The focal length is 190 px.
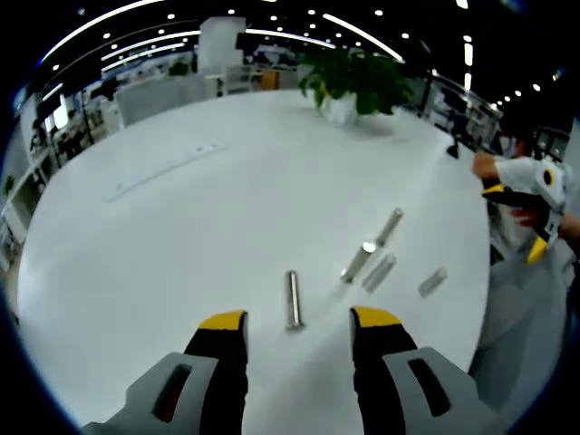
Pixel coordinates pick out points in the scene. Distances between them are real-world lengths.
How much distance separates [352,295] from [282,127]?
0.458 m

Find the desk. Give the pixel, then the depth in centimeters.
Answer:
(181,227), 21.9 centimeters

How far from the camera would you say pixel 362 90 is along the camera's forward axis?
0.435m

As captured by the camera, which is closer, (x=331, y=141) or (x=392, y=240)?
(x=392, y=240)

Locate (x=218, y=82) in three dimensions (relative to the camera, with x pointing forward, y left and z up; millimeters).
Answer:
(1977, 1062, 1924)

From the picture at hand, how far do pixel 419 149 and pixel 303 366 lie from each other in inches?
28.47

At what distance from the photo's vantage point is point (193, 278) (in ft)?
0.578

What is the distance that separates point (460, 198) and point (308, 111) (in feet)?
1.953

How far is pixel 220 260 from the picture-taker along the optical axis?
19.6cm

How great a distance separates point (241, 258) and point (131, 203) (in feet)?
0.750

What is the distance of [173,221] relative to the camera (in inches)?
8.77

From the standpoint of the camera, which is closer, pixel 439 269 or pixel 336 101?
pixel 439 269

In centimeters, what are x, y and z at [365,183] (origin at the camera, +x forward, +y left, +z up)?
(33.2, -12.7, 7.0)

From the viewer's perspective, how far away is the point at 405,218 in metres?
0.280

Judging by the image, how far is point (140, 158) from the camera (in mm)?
330

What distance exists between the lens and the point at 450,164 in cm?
54.7

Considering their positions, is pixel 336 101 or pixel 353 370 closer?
pixel 353 370

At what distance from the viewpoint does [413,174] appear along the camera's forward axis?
40.0 centimetres
